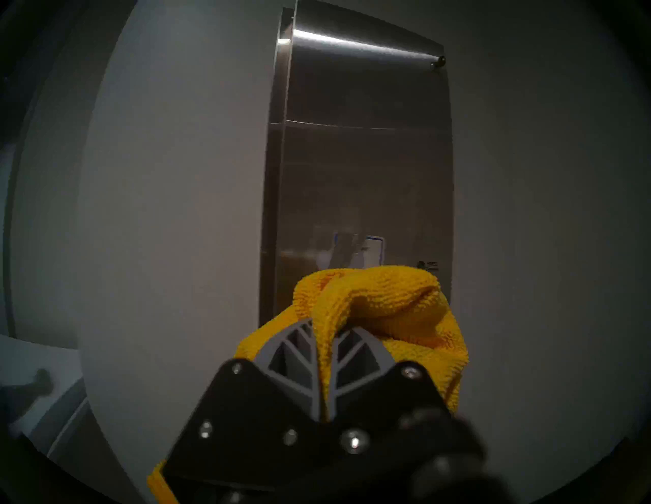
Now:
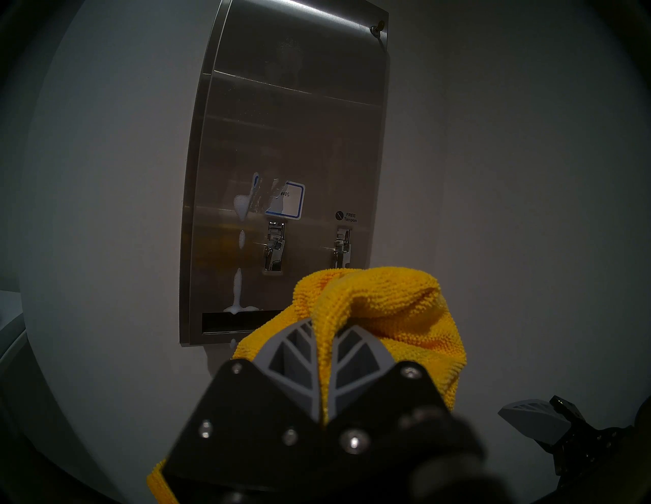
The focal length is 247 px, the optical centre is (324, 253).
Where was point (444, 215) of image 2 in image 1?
[519, 249]
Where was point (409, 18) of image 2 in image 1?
[458, 48]
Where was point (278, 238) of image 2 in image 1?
hidden
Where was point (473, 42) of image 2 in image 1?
[523, 65]
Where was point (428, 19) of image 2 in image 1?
[476, 46]
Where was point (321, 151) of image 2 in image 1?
[397, 199]
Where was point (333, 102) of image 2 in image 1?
[404, 147]
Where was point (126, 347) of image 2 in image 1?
hidden
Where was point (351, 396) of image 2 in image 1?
on the gripper
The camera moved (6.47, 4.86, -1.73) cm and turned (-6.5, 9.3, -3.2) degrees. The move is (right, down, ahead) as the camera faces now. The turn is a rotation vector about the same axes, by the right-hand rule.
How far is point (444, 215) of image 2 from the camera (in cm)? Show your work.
Same point in image 1: (519, 249)
Lens distortion: too large to triangulate
Depth by eye ≈ 63.6 cm
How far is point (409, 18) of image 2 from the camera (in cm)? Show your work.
Same point in image 1: (458, 48)
Lens distortion: too large to triangulate
Depth by eye ≈ 52.1 cm
